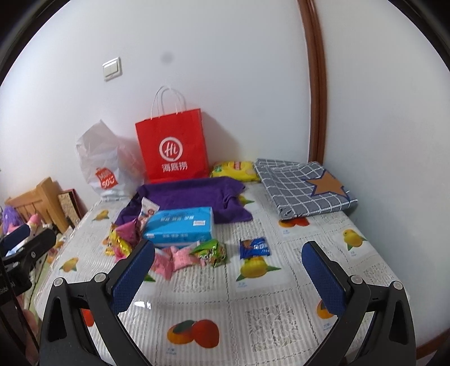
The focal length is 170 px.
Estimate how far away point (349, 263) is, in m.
0.27
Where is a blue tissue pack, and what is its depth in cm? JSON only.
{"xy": [180, 228], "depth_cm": 35.0}
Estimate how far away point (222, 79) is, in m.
0.54
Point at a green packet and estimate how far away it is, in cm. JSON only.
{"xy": [213, 252], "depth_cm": 30.8}
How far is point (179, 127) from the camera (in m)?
0.52
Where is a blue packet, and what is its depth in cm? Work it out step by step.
Location: (256, 247)
Edges: (239, 249), (268, 246)
Span in the image = √((268 − 239)² + (249 − 246)²) = 29 px
Actual span ≈ 6.0 cm
Depth = focal length × actual span ÷ span in the image = 170 × 6.0 ÷ 29 = 35.2 cm
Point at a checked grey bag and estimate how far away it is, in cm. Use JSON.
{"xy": [300, 189], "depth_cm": 51.6}
